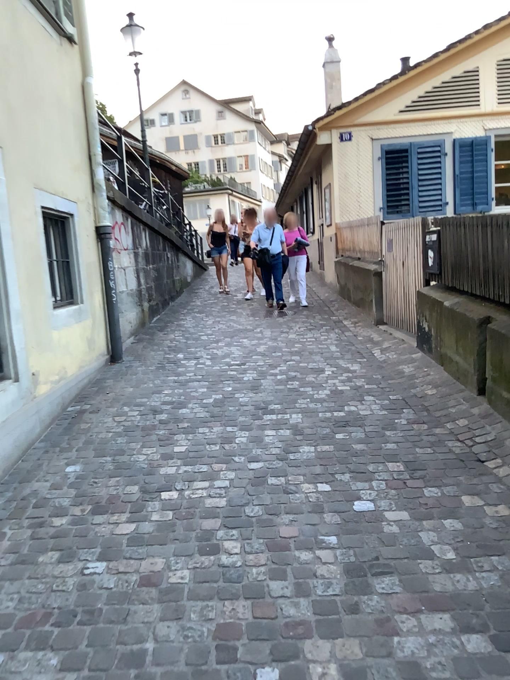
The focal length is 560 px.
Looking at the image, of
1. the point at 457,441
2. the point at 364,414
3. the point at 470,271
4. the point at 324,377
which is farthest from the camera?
the point at 324,377

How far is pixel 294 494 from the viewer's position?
2812mm

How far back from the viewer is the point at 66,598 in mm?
2072

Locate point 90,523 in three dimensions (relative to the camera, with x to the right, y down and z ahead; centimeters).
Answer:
(-75, 88, 260)

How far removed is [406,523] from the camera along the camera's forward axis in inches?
98.3

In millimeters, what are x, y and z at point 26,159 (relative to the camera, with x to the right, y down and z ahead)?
(-1526, -1163, 3789)

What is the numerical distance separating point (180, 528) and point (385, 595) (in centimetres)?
94

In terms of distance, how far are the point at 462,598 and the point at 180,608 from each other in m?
1.00

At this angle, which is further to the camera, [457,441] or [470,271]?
[470,271]

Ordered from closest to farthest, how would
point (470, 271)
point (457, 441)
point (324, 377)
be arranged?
point (457, 441) → point (470, 271) → point (324, 377)

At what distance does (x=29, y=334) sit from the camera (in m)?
3.66

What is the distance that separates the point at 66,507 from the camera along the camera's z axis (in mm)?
2758

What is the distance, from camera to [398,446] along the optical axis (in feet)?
11.0

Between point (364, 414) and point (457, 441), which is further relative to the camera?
point (364, 414)

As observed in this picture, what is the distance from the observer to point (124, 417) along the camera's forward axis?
404 centimetres

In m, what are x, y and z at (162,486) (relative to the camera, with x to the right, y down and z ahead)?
(-0.48, 0.80, 2.94)

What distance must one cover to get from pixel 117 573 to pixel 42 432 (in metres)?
1.84

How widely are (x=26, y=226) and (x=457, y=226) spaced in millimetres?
3105

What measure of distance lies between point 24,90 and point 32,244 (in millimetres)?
1023

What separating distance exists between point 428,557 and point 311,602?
0.55m

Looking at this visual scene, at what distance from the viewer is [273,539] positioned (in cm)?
240

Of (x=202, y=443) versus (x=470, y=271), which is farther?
(x=470, y=271)

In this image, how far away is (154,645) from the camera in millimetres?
1816
